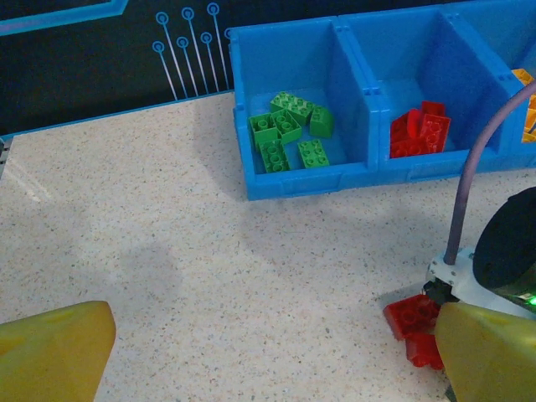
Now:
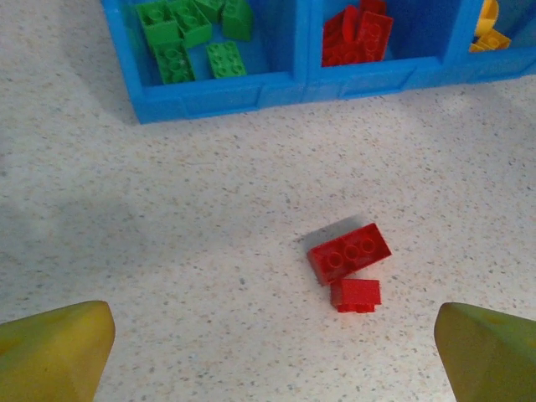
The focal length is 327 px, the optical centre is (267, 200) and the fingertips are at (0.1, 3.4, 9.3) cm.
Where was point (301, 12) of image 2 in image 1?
[373, 122]
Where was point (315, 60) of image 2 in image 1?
[384, 154]
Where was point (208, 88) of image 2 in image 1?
[300, 175]
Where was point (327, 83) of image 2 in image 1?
[396, 170]
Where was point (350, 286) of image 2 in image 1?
[424, 343]
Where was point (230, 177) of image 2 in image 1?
[317, 243]
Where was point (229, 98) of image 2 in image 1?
[316, 182]
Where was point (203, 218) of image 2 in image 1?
[295, 275]
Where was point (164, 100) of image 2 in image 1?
[268, 184]
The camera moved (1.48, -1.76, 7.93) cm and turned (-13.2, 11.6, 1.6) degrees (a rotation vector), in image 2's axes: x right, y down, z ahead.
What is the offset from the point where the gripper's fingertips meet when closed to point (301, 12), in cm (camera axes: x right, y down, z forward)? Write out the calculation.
In image 1: (373, 122)
Lens distortion: small
Without the rotation = (373, 122) rotated by (13.2, -11.6, -1.6) degrees = (306, 39)
Disparity in y = 39 - 12 = 27 px
Pixels from centre = 39 - 200 = -161 px
Depth = (focal length * move down - pixels from centre * move ahead) / disparity = (327 * (-1.76) - (-161) * 7.93) / 27 = (-575.52 - (-1276.73)) / 27 = 701.21 / 27 = 26.0 cm
Right of the camera: about 2.7 cm
Down from the camera: about -15.1 cm
Offset = (right, down, depth) - fingertips = (2.7, -15.1, 26.0) - (0.1, 3.4, 9.3) = (2.6, -18.5, 16.7) cm
Between the fingers? no
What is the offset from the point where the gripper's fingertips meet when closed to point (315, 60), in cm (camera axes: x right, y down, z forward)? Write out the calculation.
In image 1: (384, 154)
Lens distortion: small
Without the rotation = (384, 154) rotated by (13.2, -11.6, -1.6) degrees = (316, 75)
Disparity in y = 75 - 60 = 15 px
Pixels from centre = 75 - 200 = -125 px
Depth = (focal length * move down - pixels from centre * move ahead) / disparity = (327 * (-1.76) - (-125) * 7.93) / 15 = (-575.52 - (-991.25)) / 15 = 415.73 / 15 = 27.7 cm
Right of the camera = (x - centre x) * depth / focal length = (315 - 267) * 27.7 / 327 = 4.1 cm
Down from the camera = (y - centre y) * depth / focal length = (60 - 200) * 27.7 / 327 = -11.9 cm
Offset = (right, down, depth) - fingertips = (4.1, -11.9, 27.7) - (0.1, 3.4, 9.3) = (4.0, -15.3, 18.4) cm
Between the fingers? no
